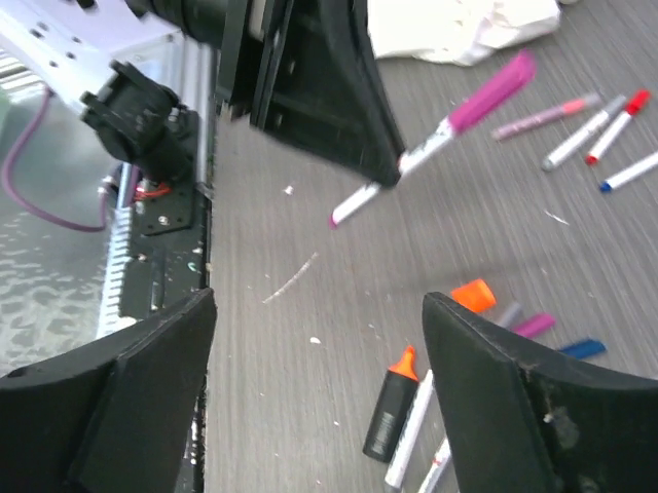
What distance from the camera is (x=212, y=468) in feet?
1.211

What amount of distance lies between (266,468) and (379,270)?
214 mm

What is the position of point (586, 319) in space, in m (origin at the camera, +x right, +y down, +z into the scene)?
(0.232, 0.061, 0.353)

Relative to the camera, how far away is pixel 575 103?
0.449 m

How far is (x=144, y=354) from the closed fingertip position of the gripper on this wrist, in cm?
7.1

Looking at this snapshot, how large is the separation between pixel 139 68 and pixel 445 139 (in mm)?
658

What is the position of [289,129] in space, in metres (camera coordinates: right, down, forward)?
(-0.019, -0.068, 0.226)

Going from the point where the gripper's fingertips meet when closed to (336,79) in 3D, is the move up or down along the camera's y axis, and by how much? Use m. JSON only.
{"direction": "up", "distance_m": 0.103}

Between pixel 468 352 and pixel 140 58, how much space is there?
2.535ft

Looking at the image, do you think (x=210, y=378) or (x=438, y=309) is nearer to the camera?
(x=438, y=309)

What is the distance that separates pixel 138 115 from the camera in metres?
0.426

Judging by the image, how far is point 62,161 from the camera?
2.021 feet

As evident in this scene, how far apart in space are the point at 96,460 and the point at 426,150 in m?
0.185

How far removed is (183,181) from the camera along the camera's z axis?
0.524 m

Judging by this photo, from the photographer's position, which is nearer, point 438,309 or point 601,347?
point 438,309

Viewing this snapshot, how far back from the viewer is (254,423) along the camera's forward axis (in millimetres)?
379

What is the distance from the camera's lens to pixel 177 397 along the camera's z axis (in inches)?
4.29

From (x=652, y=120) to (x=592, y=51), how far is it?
0.119 metres

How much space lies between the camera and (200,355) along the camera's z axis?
0.427 ft

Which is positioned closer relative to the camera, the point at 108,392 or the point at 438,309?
the point at 108,392

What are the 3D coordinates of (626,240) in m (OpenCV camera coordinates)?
(0.284, -0.010, 0.374)

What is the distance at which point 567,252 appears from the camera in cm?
38.3

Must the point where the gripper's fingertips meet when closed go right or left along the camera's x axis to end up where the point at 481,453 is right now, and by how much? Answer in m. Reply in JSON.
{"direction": "right", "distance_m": 0.038}

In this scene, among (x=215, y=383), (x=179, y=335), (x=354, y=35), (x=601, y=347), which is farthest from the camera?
(x=215, y=383)

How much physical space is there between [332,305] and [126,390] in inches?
13.23

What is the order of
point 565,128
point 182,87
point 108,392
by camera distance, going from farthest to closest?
point 182,87
point 565,128
point 108,392

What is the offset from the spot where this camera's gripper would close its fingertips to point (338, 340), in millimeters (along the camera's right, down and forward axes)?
(17, 70, 246)
